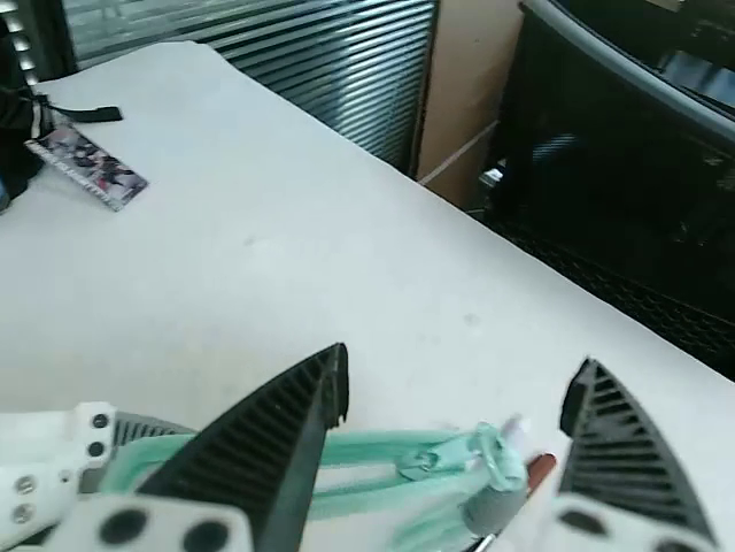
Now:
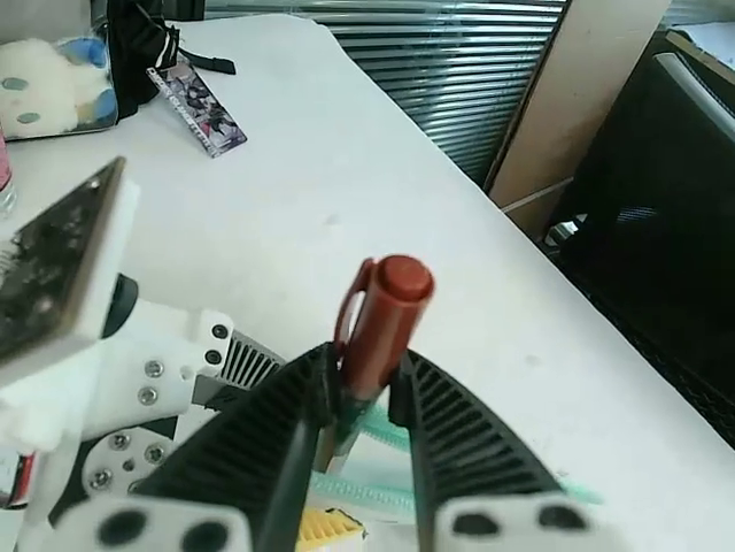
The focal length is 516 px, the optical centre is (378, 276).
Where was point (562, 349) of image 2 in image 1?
[501, 301]
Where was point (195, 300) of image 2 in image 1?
[130, 359]
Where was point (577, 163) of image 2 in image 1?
[499, 106]
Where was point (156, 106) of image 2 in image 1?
[47, 175]
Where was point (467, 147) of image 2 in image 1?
[387, 119]
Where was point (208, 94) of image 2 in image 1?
[96, 150]
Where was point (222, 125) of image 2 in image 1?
[118, 177]
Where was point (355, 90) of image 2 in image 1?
[248, 101]
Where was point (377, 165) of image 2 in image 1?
[285, 171]
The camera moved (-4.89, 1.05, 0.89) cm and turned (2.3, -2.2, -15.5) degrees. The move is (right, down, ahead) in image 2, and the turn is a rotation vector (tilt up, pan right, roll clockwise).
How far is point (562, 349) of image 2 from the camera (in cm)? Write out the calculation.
Match in image 1: (501, 301)
Lens distortion: small
With the camera's turn undone = (501, 301) rotated by (-2.3, 2.2, 15.5) degrees = (508, 357)
Shift in x = 508 - 562 = -54 px
Pixels from centre = 508 - 378 = 130 px
Depth = (focal length × move right - pixels from centre × move ahead) / shift = (516 × (-4.89) - 130 × 0.89) / (-54) = (-2523.24 - 115.7) / (-54) = -2638.94 / (-54) = 48.9 cm
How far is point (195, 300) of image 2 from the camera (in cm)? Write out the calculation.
Match in image 1: (130, 359)
Lens distortion: small
With the camera's turn undone = (130, 359) rotated by (-2.3, 2.2, 15.5) degrees = (137, 312)
Shift in x = 137 - 195 = -58 px
Pixels from centre = 137 - 378 = -241 px
Depth = (focal length × move right - pixels from centre × move ahead) / shift = (516 × (-4.89) - (-241) × 0.89) / (-58) = (-2523.24 - (-214.49)) / (-58) = -2308.75 / (-58) = 39.8 cm
